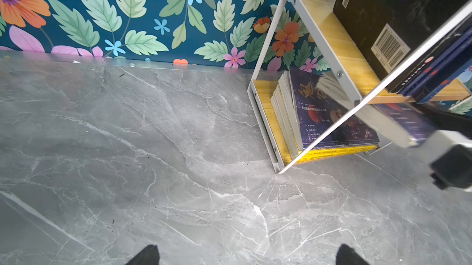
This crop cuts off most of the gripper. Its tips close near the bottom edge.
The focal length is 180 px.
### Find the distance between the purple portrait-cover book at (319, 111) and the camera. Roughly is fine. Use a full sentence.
From the lens, the purple portrait-cover book at (319, 111) is about 35 centimetres away.

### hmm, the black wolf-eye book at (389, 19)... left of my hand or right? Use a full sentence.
Relative to the end effector, the black wolf-eye book at (389, 19) falls on the right.

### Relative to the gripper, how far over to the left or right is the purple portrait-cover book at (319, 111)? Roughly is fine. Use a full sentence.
With respect to the gripper tips, the lateral displacement of the purple portrait-cover book at (319, 111) is 14 centimetres right.

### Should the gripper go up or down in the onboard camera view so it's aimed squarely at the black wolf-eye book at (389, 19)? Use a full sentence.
Judging by the wrist camera, the tool tip reaches alignment with the black wolf-eye book at (389, 19) by moving up.

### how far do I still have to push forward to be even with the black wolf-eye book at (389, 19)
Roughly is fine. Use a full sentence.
To be level with the black wolf-eye book at (389, 19), the gripper must still advance 16 centimetres.

